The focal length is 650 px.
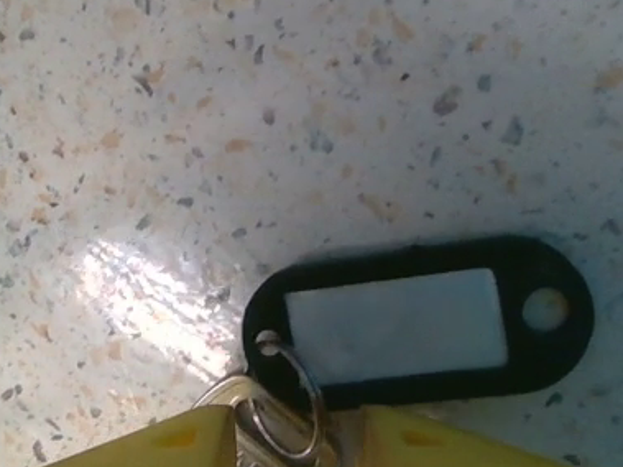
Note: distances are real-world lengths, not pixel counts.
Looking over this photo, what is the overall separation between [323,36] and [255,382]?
0.053 meters

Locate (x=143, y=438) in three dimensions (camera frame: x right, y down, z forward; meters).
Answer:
(-0.021, 0.026, 0.081)

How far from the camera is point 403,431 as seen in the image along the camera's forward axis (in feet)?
0.272

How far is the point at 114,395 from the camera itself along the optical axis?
0.360ft

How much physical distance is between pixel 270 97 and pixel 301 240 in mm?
22

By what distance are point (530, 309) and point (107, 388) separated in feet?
0.228

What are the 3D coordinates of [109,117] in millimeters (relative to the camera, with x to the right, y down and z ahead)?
(-32, -19, 101)

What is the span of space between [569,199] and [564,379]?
0.025m

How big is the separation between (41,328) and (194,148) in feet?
0.141

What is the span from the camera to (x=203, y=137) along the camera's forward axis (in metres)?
0.098

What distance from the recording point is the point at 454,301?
93mm

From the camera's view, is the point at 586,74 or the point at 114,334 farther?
the point at 114,334

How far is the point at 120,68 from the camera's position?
3.91 inches

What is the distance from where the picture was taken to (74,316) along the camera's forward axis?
109 millimetres

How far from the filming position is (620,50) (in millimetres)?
83

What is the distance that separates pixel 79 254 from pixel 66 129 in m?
0.021

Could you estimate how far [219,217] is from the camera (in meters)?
0.100

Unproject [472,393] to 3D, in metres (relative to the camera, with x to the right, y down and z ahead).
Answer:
(0.023, 0.023, 0.093)

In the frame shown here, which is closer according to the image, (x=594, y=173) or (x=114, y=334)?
(x=594, y=173)

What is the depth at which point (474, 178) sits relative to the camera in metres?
0.090
